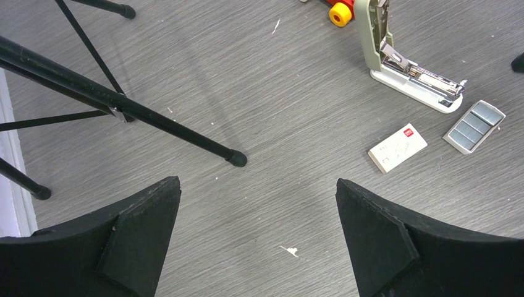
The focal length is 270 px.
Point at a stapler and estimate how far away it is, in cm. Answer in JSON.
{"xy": [435, 91], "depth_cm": 29.6}
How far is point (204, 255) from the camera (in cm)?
32.7
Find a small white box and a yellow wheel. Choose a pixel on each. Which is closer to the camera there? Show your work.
Small white box: at (405, 143), depth: about 29.4 cm
Yellow wheel: at (341, 15), depth: about 33.0 cm
Compare the depths: 29.4 < 33.0
Answer: small white box
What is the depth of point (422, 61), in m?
0.32
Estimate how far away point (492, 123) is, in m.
0.29
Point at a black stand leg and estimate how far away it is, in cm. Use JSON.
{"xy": [39, 191], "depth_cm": 36.0}
